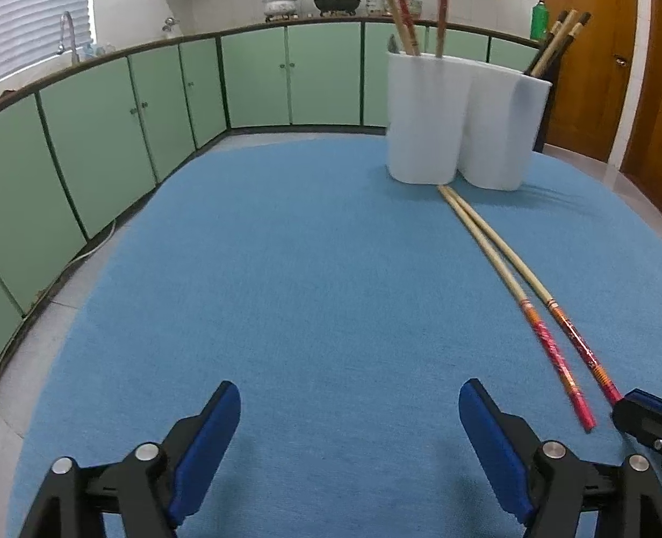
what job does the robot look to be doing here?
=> sorting chopsticks into holders
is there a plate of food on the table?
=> no, no plate there
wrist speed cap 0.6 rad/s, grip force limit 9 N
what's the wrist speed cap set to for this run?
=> The wrist speed cap is 0.6 rad/s.
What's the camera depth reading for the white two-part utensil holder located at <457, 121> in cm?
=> 25.1
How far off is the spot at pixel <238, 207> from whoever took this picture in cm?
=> 27.6
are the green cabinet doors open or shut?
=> The green cabinet doors are shut.
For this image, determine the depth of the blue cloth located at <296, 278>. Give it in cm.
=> 20.3
